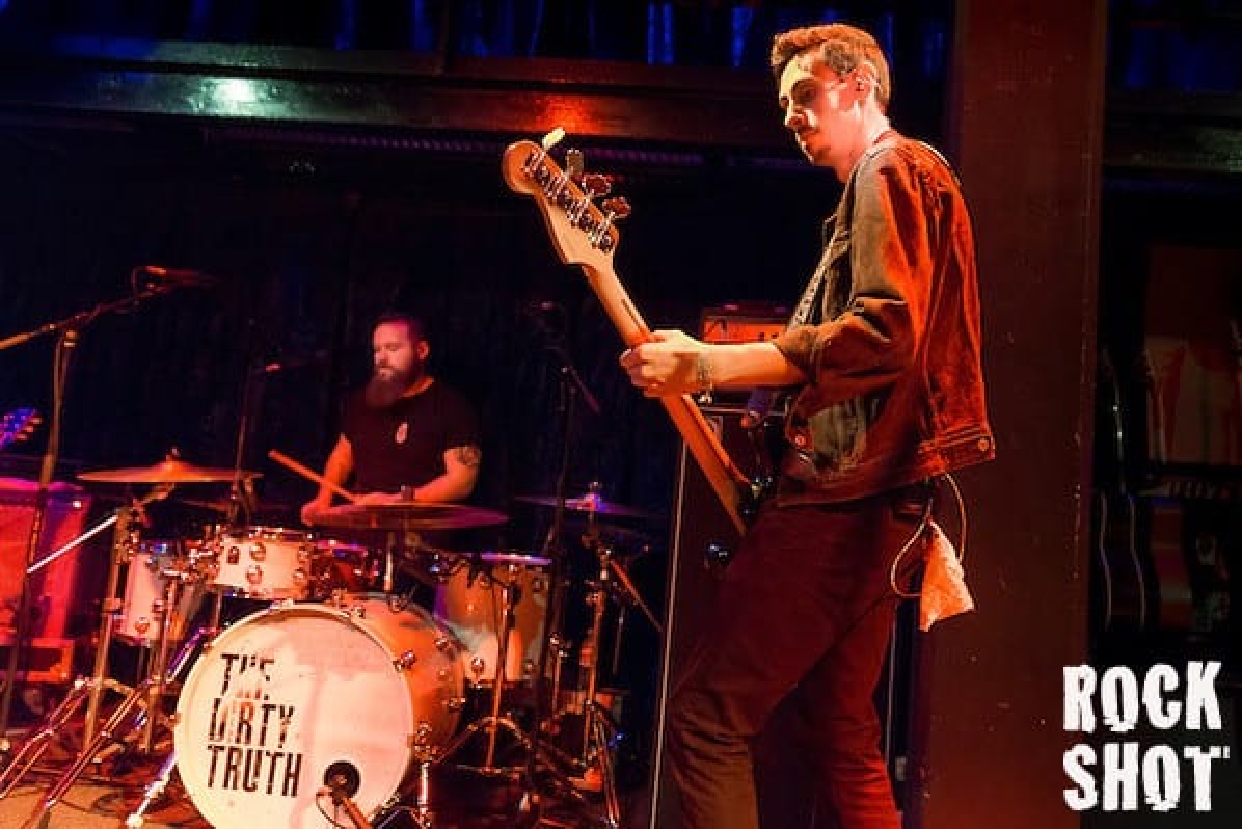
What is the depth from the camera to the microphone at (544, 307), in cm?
406.6
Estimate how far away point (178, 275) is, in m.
4.336
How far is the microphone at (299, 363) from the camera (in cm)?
525.0
